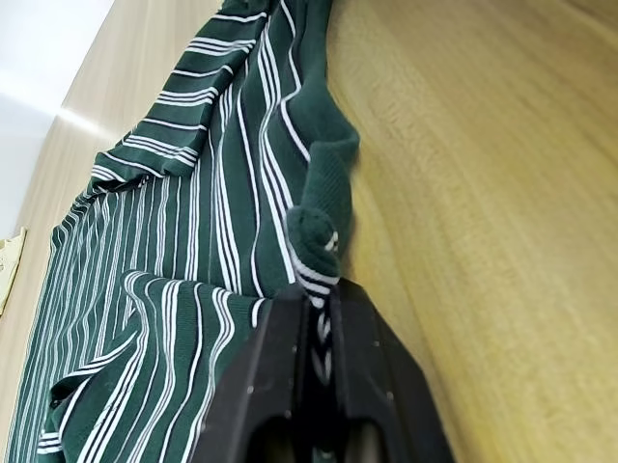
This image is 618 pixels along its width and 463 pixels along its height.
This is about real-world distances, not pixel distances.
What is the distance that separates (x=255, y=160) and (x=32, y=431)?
368mm

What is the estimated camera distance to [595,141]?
8.3 centimetres

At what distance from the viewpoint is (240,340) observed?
120mm

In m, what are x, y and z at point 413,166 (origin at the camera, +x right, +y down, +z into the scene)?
(0.039, -0.033, 0.115)

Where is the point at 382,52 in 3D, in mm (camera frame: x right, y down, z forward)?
(32, -95, 140)

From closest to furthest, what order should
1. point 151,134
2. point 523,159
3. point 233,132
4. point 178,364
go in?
point 523,159
point 178,364
point 233,132
point 151,134

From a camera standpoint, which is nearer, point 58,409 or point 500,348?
point 500,348

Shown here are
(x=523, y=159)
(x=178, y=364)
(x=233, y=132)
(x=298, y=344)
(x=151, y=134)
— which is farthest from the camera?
(x=151, y=134)

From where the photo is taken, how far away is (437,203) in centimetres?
10.5

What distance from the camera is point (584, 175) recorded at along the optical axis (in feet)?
0.27

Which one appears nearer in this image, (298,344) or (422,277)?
(298,344)

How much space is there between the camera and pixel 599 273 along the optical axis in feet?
0.25

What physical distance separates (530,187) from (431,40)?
81 millimetres

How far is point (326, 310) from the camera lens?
77mm

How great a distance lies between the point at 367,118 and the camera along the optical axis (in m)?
0.14

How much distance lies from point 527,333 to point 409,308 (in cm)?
3.3

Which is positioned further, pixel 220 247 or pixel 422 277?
pixel 220 247

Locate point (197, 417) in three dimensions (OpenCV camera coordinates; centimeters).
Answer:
(-5.2, 7.4, 12.9)

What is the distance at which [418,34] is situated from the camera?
0.428ft

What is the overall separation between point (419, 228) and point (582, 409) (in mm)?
65

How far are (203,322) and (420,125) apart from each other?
12.9cm

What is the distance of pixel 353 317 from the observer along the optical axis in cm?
7.1

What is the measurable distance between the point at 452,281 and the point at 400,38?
0.382 feet
